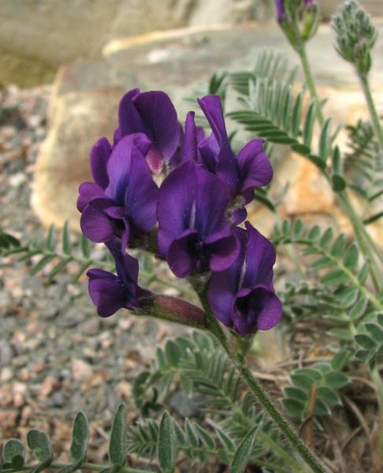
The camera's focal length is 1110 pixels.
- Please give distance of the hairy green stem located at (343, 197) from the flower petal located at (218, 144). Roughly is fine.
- about 9 cm
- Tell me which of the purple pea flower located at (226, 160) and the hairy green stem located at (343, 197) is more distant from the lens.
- the hairy green stem
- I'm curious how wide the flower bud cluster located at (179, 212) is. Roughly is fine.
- about 4 cm
